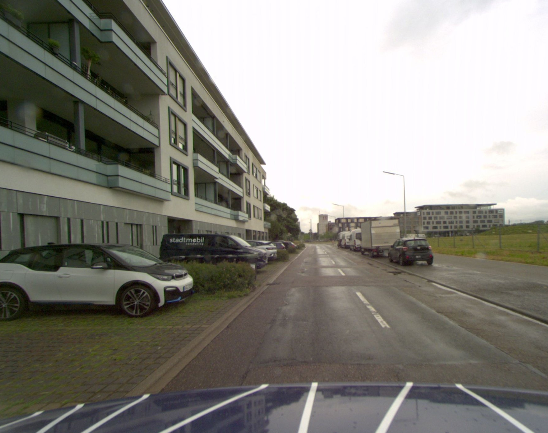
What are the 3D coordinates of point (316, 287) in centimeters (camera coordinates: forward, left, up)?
(938, -152, -243)

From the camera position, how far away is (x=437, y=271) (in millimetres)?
11189

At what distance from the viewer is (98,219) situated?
47.2 ft

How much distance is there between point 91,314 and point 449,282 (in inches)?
398

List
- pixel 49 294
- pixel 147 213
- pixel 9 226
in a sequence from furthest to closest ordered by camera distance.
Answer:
pixel 147 213
pixel 9 226
pixel 49 294

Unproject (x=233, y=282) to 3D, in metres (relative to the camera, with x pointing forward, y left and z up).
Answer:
(8.32, 1.11, -1.94)

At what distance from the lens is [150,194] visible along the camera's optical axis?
17.8 meters

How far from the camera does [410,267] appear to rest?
13.4 meters

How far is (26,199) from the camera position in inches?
446

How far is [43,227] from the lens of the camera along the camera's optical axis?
1198 centimetres

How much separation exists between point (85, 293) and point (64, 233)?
7.78 m

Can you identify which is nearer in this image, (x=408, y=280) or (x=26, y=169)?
(x=408, y=280)

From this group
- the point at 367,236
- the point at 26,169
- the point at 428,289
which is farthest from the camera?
the point at 367,236

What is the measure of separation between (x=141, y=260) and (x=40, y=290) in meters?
1.92

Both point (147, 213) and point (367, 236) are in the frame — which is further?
point (367, 236)

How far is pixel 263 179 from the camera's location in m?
56.5

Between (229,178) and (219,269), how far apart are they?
1090 inches

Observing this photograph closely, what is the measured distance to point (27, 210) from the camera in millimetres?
11317

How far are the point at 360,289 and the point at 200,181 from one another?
80.9 feet

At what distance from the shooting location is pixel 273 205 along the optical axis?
80.0 metres

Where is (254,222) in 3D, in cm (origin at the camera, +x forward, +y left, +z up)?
(4654, 271, -106)

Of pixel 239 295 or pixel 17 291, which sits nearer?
pixel 17 291

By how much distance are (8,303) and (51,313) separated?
884 mm
